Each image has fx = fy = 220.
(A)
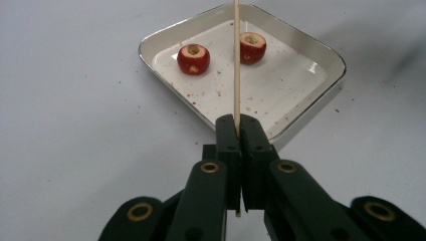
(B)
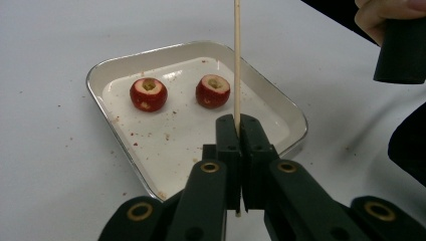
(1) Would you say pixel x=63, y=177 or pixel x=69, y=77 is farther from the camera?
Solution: pixel x=69, y=77
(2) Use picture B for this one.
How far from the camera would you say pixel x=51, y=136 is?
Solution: 15.3 cm
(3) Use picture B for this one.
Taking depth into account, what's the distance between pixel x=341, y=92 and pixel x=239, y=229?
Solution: 22.4 cm
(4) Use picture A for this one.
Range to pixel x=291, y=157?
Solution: 16.1 cm
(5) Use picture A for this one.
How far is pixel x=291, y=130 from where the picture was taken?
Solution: 17.5 cm
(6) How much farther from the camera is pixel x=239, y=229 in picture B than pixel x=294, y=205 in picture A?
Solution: 9.0 cm
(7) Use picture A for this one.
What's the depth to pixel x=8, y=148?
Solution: 15.1 cm
